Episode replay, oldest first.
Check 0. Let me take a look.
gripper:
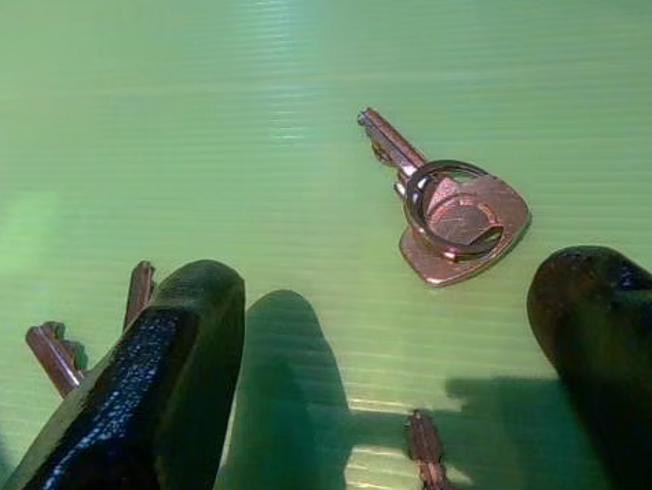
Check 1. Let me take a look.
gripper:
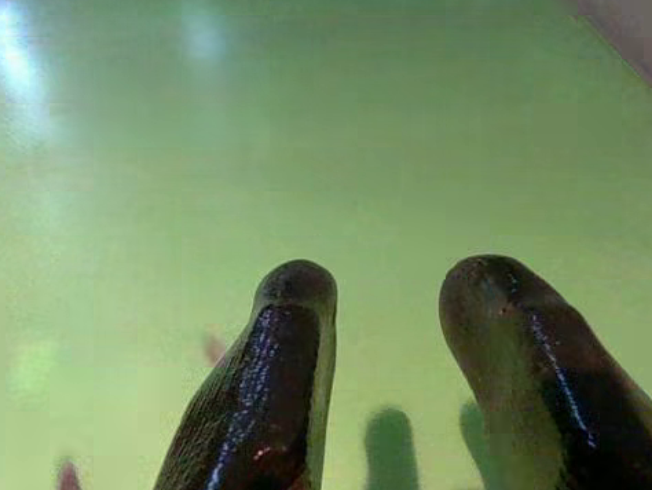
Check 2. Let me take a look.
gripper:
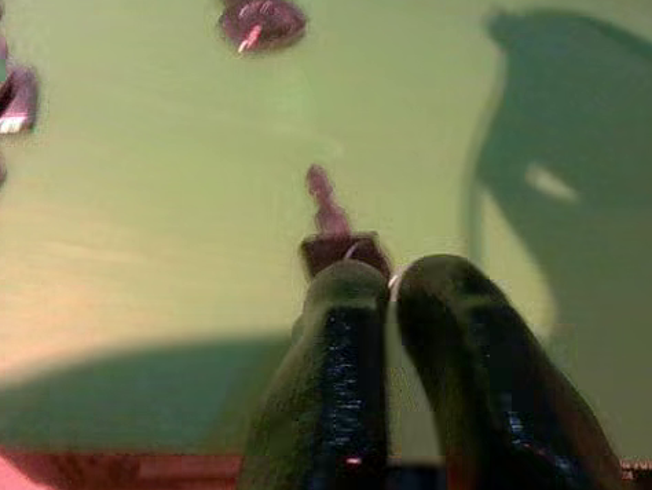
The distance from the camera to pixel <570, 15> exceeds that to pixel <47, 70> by 0.12 m.
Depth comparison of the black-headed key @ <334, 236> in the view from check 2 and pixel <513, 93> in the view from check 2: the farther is pixel <513, 93> in the view from check 2.
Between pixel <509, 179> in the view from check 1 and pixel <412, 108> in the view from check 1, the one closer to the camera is pixel <509, 179> in the view from check 1.
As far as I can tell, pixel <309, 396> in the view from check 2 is 0.06 m from the camera.
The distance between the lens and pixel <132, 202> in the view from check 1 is 0.27 m.
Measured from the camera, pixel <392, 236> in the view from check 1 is 0.24 m away.
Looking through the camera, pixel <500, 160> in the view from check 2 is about 0.19 m away.
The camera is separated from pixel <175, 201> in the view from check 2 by 0.14 m.
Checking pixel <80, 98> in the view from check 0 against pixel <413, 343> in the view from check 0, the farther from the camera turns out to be pixel <80, 98> in the view from check 0.
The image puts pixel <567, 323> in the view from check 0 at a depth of 0.09 m.
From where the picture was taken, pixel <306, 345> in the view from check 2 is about 0.07 m away.
